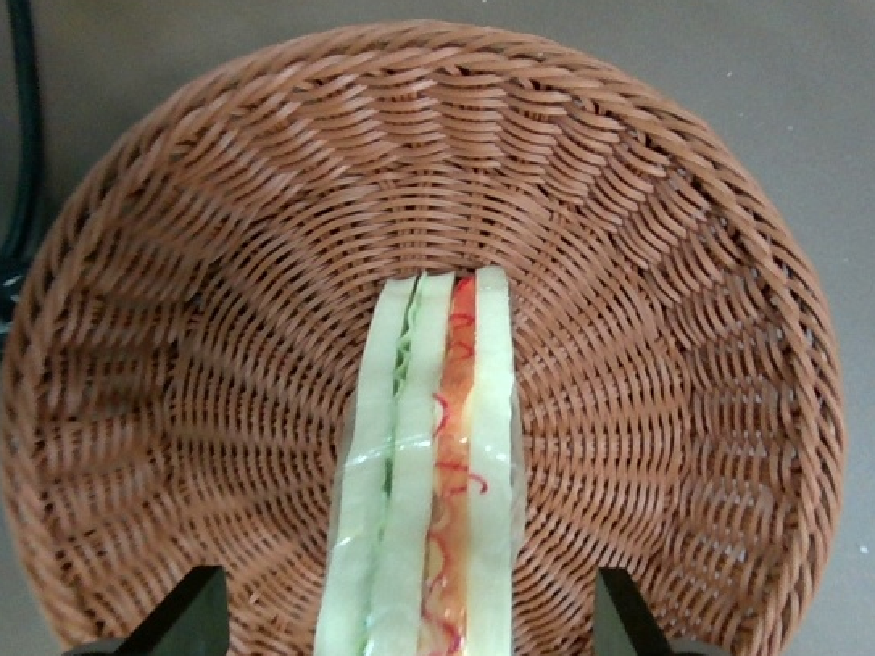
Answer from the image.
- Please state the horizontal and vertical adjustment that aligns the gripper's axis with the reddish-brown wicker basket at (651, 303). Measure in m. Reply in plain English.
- In the gripper's own frame, pointing the fingers straight at the reddish-brown wicker basket at (651, 303) calls for a shift of 0.089 m to the right and 0.066 m up.
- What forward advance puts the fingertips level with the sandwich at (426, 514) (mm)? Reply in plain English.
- Along where the gripper points, the separation between its tips and the sandwich at (426, 514) is 10 mm.
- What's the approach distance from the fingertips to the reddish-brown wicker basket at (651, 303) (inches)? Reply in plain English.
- Along the tool axis, the reddish-brown wicker basket at (651, 303) sits beyond the tool tip by 3.9 in.
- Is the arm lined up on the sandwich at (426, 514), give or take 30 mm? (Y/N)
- Y
